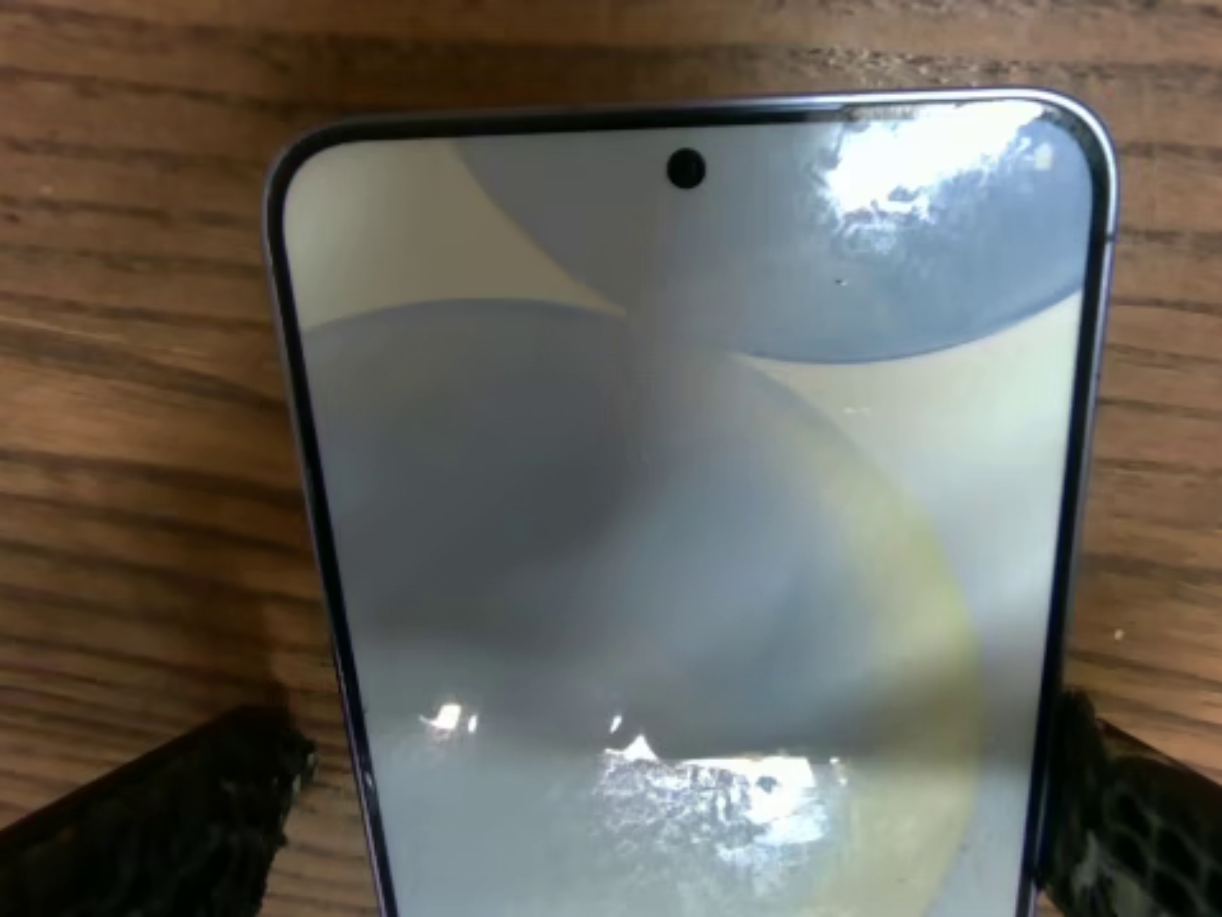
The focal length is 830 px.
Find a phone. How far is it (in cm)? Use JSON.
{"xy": [693, 334], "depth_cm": 7.9}
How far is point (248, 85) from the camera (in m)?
0.08
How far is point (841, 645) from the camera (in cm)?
8.8
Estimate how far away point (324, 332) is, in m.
0.08
